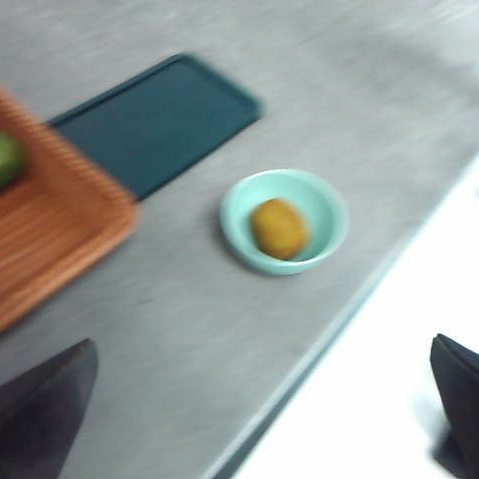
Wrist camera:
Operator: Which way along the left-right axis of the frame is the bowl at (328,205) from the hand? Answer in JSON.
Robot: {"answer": "right"}
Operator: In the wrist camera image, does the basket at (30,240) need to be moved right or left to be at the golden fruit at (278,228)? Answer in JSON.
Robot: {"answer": "right"}
